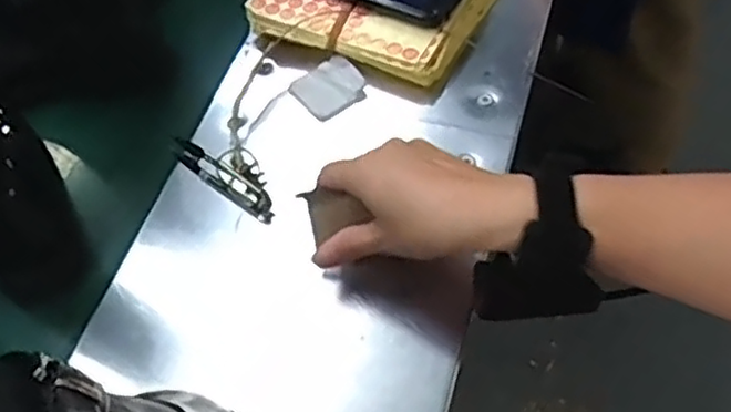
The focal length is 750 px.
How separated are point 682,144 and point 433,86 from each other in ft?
2.78

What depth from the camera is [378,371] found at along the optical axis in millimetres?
454

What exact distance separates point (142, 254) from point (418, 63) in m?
0.47

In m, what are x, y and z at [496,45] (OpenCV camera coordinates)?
(0.183, -0.223, 1.048)

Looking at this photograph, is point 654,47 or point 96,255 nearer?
point 96,255

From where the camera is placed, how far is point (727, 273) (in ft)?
1.26

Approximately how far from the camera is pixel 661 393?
1.17 metres

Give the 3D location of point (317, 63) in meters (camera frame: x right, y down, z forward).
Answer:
(-0.040, -0.117, 0.616)

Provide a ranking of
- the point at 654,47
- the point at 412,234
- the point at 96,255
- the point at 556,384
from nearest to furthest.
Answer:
the point at 412,234, the point at 96,255, the point at 654,47, the point at 556,384

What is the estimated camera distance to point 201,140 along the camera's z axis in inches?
25.08

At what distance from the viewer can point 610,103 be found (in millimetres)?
1199

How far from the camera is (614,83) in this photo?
1.16m

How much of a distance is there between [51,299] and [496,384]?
32.46 inches

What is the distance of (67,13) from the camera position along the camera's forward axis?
0.58 meters

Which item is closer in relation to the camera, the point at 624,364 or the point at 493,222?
the point at 493,222

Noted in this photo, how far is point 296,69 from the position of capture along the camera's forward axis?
625 mm

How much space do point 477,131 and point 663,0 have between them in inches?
22.61

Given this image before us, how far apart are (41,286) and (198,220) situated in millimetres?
306

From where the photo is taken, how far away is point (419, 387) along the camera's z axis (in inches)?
17.62

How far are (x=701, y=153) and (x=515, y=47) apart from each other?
19.12 inches

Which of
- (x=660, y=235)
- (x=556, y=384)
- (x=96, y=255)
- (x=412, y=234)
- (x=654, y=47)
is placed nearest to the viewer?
(x=660, y=235)

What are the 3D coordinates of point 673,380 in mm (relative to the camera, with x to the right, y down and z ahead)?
(476, 269, 1159)

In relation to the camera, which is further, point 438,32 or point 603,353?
point 603,353
